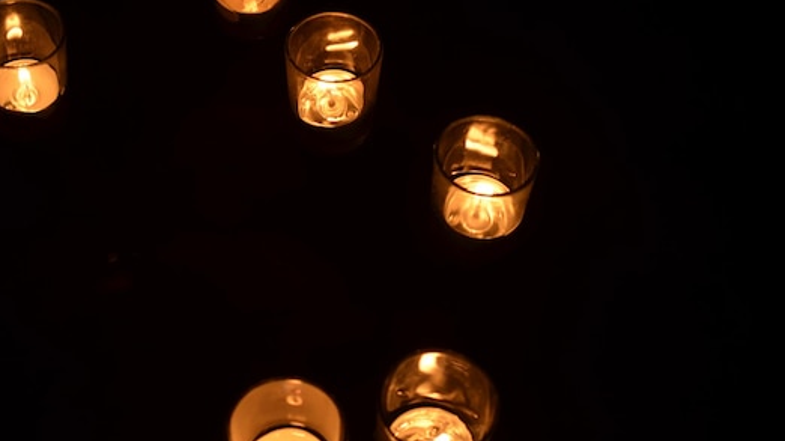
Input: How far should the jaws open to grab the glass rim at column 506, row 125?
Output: 5.6 centimeters
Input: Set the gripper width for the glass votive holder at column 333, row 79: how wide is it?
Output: 5.0 centimeters
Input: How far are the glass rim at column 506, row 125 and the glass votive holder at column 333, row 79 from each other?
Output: 10.5 centimeters
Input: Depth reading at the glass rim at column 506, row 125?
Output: 83.7 centimeters
